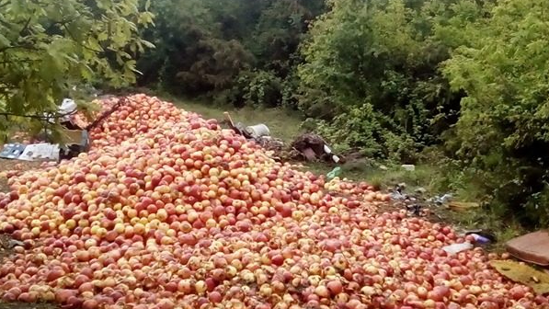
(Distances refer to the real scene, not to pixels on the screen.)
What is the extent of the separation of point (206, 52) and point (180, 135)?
317 inches

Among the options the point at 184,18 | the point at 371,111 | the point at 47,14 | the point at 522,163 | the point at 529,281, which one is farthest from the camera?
the point at 184,18

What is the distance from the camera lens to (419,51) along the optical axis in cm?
951

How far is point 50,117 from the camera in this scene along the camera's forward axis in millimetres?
3242

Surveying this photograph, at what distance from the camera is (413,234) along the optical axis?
5.24m

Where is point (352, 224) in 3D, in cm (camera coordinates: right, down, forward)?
(62, 55, 533)

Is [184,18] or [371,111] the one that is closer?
[371,111]

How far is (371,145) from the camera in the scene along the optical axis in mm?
8444

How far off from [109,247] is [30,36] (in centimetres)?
201

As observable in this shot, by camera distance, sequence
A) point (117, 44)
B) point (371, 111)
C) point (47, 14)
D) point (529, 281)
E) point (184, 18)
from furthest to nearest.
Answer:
point (184, 18) → point (371, 111) → point (529, 281) → point (117, 44) → point (47, 14)

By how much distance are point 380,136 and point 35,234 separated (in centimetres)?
512

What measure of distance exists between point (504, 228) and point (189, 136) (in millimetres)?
2788

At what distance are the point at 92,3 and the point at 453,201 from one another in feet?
12.3

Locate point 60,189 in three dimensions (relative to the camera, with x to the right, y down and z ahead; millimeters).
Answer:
(-1695, 281, 5456)

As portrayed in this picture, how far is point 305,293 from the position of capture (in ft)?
12.3

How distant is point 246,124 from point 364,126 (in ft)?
9.64

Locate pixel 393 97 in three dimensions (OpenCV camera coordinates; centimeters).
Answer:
(167, -79, 953)

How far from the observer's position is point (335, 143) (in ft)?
28.9

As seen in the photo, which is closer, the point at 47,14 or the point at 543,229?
the point at 47,14

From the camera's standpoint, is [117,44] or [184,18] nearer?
[117,44]

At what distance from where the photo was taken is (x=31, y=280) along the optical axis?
154 inches

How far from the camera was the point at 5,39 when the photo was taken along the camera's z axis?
248 centimetres

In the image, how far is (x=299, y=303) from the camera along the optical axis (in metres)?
3.70
